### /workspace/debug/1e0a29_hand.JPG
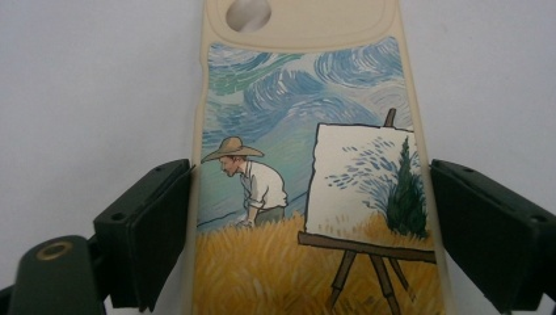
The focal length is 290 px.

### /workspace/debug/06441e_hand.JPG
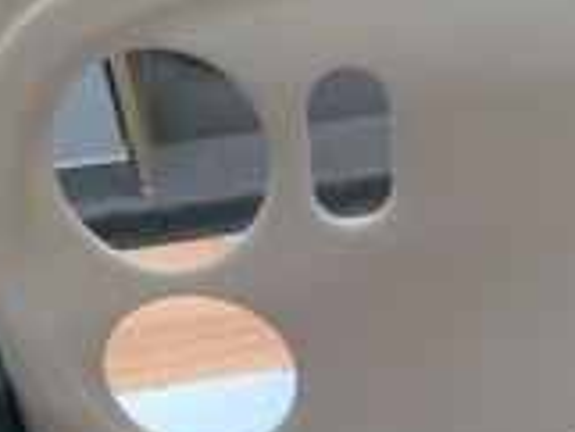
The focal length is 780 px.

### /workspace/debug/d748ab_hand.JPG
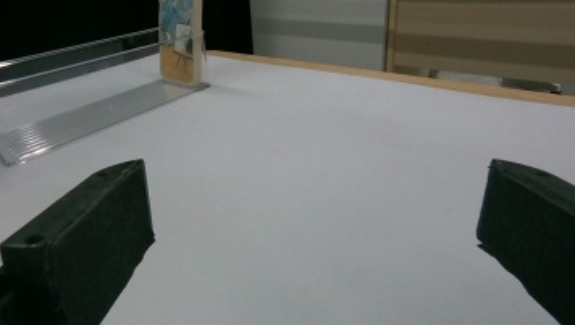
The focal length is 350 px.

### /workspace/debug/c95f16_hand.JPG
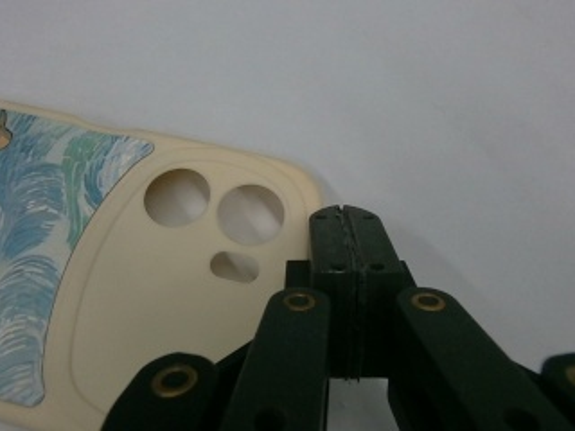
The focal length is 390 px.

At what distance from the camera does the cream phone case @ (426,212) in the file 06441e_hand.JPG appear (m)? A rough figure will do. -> 0.06 m.
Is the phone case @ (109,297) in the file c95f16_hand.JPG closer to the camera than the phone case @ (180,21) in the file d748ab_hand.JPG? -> Yes.
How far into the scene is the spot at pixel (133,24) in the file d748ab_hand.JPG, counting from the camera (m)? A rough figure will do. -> 1.31 m.
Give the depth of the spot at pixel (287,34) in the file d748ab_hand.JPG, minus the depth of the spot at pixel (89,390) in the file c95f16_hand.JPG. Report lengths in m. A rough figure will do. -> 1.63 m.
